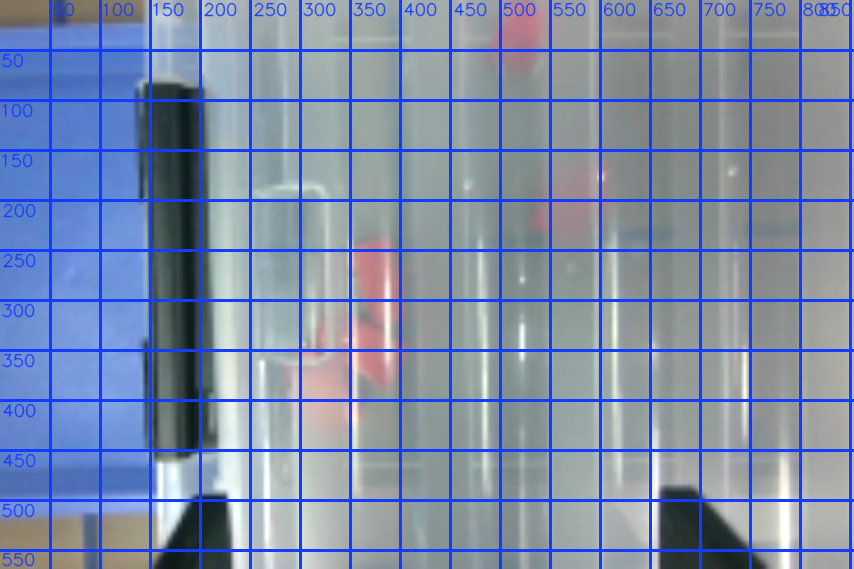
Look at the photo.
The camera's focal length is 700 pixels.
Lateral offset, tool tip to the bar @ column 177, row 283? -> left 0.108m
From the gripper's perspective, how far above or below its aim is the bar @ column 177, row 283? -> up 0.027m
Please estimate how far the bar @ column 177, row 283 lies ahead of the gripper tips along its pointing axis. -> 0.161m
